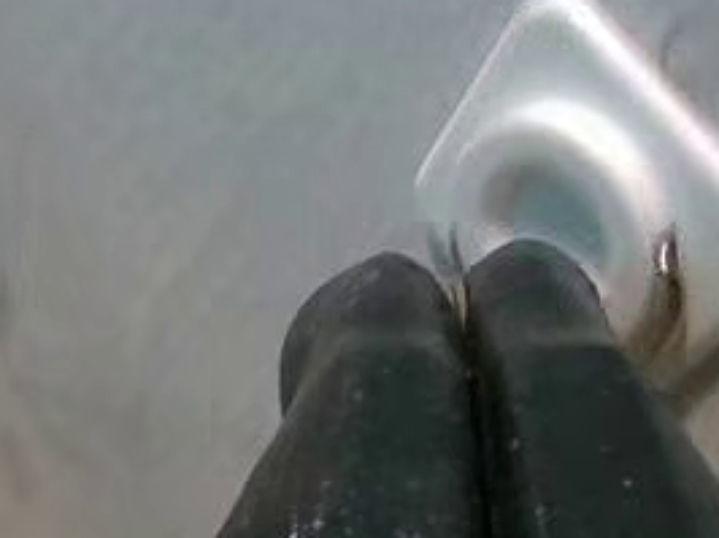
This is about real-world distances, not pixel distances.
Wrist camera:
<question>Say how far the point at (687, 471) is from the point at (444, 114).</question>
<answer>Approximately 8.3 centimetres.</answer>
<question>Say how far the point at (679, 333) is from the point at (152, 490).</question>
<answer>Approximately 18.7 centimetres.</answer>
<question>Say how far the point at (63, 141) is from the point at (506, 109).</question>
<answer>Approximately 13.8 centimetres.</answer>
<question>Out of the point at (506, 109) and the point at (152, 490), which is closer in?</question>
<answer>The point at (506, 109) is nearer.</answer>
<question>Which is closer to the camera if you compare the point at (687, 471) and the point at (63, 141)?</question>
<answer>Closer: the point at (687, 471)</answer>
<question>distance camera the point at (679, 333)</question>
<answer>It's roughly 11.9 centimetres from the lens.</answer>
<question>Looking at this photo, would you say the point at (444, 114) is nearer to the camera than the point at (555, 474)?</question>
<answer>no</answer>
